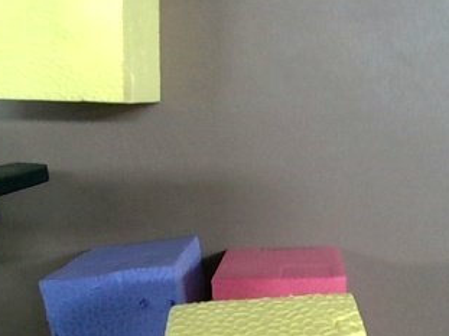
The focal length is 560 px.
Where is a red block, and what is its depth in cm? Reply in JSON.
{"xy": [247, 274], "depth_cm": 25.3}
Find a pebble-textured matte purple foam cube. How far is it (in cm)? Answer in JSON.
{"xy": [109, 300], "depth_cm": 24.3}
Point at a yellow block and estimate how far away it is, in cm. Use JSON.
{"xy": [64, 12], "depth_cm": 21.7}
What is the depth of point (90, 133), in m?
0.290
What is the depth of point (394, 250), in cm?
30.4
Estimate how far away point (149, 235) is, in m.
0.302
